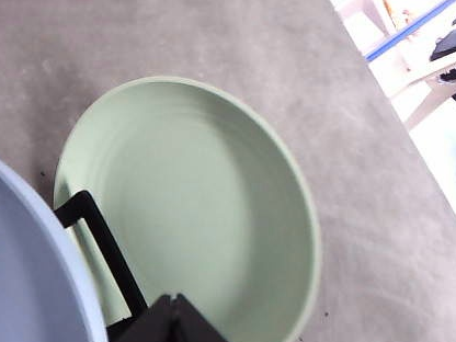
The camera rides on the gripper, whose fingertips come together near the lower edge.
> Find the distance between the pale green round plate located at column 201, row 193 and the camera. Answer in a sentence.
The depth is 32.5 centimetres.
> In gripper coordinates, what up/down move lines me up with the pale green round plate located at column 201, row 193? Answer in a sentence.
It's 3.3 centimetres down in the gripper's frame.
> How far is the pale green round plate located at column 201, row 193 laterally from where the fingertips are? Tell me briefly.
Looks like 1.8 centimetres to the right.
